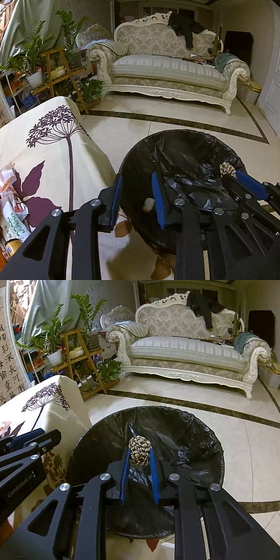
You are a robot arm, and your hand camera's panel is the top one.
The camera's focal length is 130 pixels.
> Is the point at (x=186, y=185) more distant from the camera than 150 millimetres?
yes
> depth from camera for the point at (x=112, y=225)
6.4 centimetres
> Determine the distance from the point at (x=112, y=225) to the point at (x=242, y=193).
11.7 centimetres
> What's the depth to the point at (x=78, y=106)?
128.5 centimetres
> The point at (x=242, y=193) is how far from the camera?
9.1 centimetres
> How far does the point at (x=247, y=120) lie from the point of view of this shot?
135.1 centimetres
